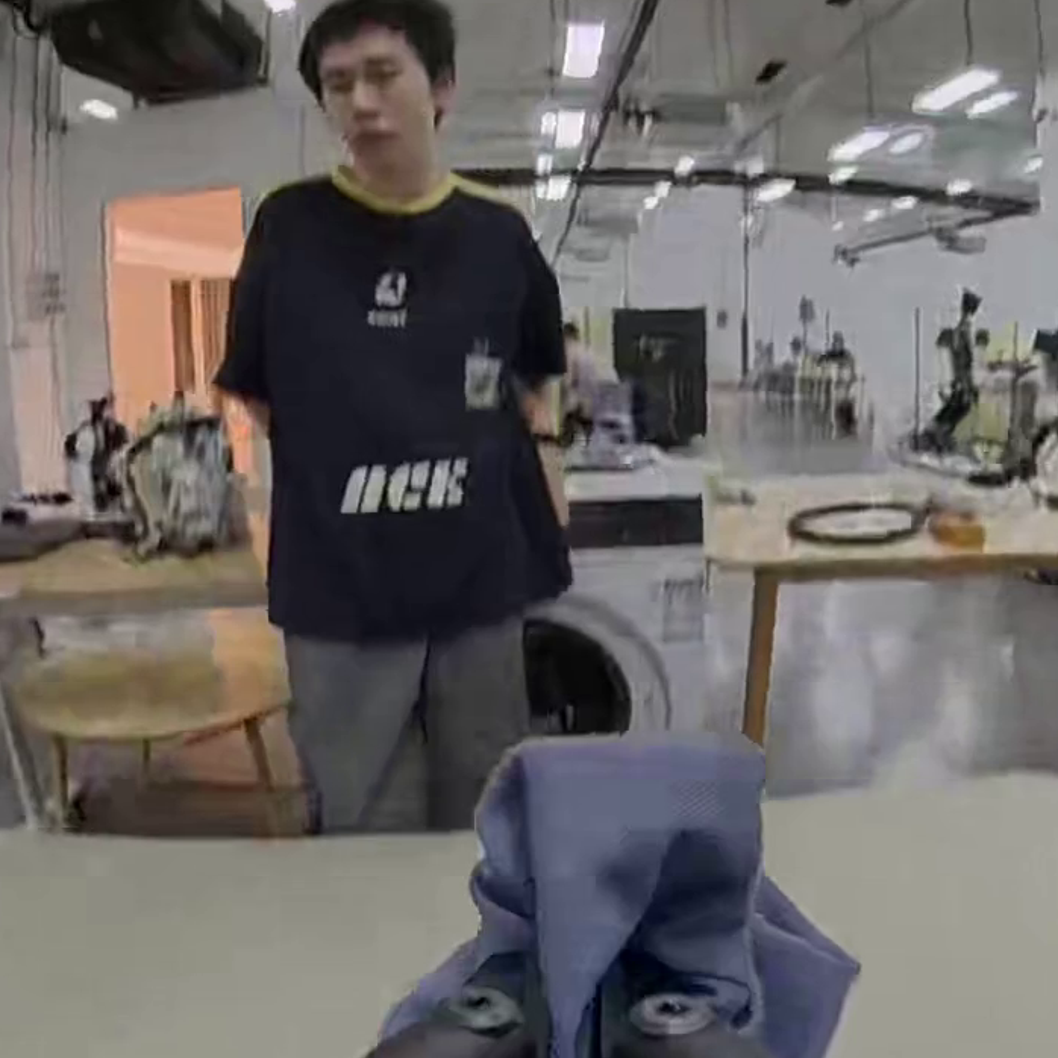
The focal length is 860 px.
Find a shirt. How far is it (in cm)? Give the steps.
Position in the image: (394, 338)
Opposite edges: (388, 208), (397, 640)
Span in pixels = √((397 - 388)² + (640 - 208)²) = 432 px
Actual span ≈ 58.6 cm
Distance = focal length × actual span / span in pixels = 860 × 58.6 / 432 = 116.7 cm
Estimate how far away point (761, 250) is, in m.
7.092
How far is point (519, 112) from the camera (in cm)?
717.8
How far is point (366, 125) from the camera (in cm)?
95.9
